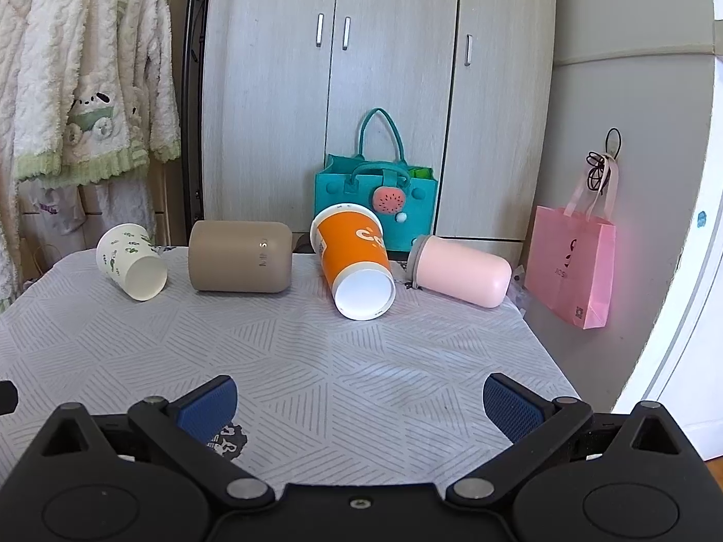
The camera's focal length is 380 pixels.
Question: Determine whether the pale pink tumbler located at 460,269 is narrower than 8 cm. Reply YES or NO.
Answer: YES

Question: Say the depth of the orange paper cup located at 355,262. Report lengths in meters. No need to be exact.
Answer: about 0.36 m

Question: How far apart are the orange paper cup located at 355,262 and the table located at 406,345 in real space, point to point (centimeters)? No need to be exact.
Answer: about 9 cm

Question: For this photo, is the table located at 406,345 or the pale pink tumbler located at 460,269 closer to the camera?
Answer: the table

